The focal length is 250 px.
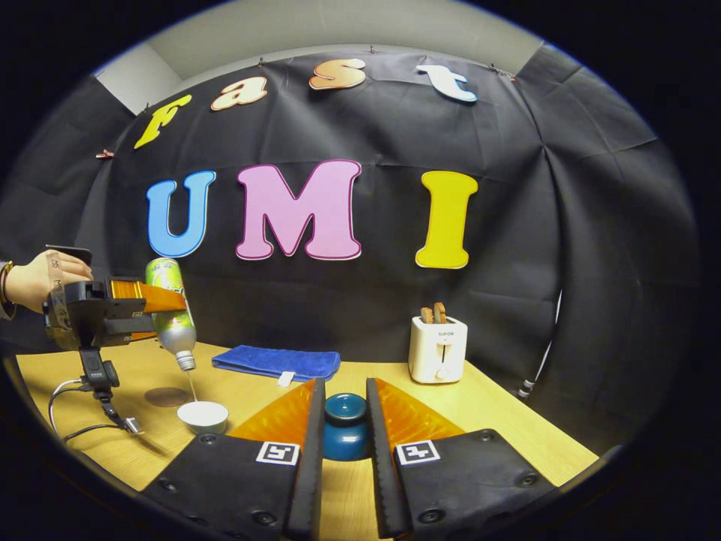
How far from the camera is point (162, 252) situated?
684 millimetres

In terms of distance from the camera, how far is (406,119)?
0.632 m

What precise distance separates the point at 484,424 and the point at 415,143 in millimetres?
813

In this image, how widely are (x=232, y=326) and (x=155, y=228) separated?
21.56 inches

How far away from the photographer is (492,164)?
59.3 centimetres

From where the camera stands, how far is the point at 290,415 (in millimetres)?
91

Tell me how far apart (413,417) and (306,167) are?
753 mm

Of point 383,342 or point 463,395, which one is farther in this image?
point 383,342

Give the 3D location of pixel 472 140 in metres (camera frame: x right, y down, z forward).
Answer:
(0.367, -0.469, 0.609)

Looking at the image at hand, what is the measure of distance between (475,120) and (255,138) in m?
0.769

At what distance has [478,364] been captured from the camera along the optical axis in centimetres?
62.7

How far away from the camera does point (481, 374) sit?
0.538 metres

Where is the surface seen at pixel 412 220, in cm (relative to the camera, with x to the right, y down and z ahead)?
(14.7, -15.8, 65.6)

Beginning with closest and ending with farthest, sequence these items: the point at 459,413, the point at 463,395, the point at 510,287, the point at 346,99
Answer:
the point at 459,413 → the point at 463,395 → the point at 510,287 → the point at 346,99

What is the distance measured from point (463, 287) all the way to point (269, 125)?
0.902m

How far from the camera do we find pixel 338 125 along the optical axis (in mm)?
671

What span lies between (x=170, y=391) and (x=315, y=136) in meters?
0.918

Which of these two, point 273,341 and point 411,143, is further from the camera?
point 273,341

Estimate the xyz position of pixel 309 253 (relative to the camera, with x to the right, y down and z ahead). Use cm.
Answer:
(-14.7, -5.6, 69.2)

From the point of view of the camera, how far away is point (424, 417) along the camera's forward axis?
0.089 m

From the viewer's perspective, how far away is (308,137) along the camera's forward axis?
0.677 m

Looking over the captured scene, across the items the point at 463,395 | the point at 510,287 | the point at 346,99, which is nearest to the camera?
the point at 463,395

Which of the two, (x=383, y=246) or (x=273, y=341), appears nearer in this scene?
(x=383, y=246)
